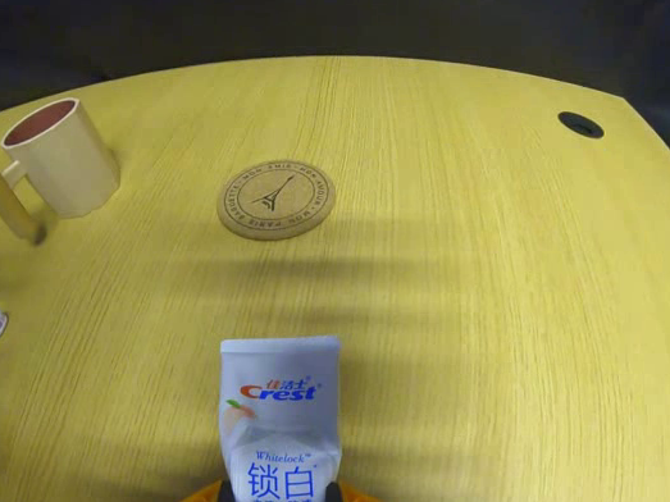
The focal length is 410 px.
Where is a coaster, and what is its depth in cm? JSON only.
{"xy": [278, 195], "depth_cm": 31.6}
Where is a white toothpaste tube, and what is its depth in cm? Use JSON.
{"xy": [278, 374], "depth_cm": 14.1}
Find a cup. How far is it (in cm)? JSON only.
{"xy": [55, 150], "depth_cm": 28.5}
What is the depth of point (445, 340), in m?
0.230
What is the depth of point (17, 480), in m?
0.221
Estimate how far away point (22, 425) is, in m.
0.243
